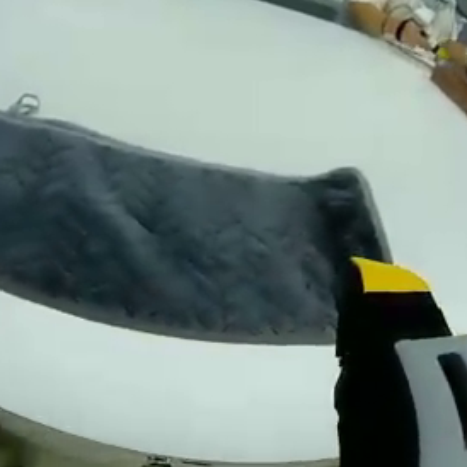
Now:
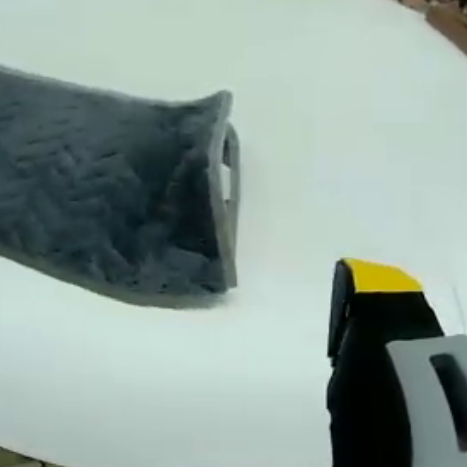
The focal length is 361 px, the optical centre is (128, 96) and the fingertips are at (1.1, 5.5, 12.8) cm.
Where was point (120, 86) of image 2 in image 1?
[137, 135]
